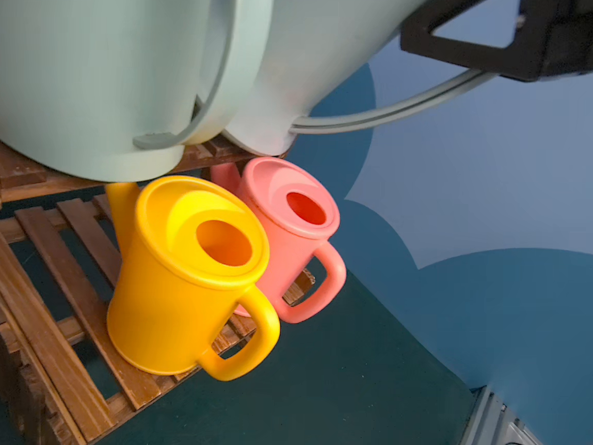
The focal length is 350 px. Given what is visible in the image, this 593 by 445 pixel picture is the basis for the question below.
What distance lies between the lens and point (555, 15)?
7.61 inches

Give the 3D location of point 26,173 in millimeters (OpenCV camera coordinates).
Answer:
(-140, -24, 161)

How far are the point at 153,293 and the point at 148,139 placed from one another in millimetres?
85

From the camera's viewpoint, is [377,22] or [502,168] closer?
[377,22]

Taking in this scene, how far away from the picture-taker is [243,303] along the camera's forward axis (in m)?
0.218

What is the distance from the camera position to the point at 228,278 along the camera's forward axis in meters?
0.200

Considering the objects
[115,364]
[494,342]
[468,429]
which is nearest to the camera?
[115,364]

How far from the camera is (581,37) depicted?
189 millimetres

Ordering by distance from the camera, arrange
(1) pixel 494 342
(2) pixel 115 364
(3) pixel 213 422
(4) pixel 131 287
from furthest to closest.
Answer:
(1) pixel 494 342 > (3) pixel 213 422 > (2) pixel 115 364 > (4) pixel 131 287

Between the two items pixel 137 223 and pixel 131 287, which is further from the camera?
pixel 131 287

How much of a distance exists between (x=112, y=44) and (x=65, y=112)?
0.128 ft

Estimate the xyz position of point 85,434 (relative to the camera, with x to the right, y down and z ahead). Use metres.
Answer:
(-0.137, 0.129, 0.194)

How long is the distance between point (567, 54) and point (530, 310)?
1.880 ft

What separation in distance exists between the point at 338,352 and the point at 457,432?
238mm

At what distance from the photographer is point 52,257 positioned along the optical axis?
0.261m

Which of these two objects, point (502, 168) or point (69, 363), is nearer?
point (69, 363)

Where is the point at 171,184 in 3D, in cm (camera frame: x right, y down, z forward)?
(-8.2, -2.3, 21.7)

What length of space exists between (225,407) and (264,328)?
0.256 meters

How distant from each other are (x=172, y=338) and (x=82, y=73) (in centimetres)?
15.6

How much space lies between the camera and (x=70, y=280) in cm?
25.7

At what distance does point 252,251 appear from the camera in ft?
0.741

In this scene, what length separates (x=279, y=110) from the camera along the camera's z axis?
28.3cm

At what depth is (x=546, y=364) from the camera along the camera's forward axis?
0.663 meters
